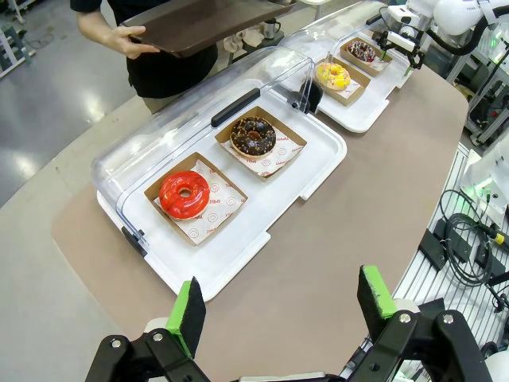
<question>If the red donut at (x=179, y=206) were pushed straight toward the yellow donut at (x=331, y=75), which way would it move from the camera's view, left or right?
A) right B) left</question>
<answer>A</answer>
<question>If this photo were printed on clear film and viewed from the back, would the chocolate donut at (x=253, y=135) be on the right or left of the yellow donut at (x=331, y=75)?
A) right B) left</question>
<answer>A</answer>
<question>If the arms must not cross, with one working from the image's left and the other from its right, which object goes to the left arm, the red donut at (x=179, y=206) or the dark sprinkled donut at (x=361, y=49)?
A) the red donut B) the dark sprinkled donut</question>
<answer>A</answer>
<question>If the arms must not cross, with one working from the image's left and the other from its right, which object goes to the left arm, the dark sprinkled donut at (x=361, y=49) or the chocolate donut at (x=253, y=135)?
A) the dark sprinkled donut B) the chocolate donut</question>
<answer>B</answer>
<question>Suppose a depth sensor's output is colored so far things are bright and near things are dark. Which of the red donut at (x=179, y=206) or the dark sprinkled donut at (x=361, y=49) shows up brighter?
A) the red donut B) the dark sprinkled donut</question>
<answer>B</answer>
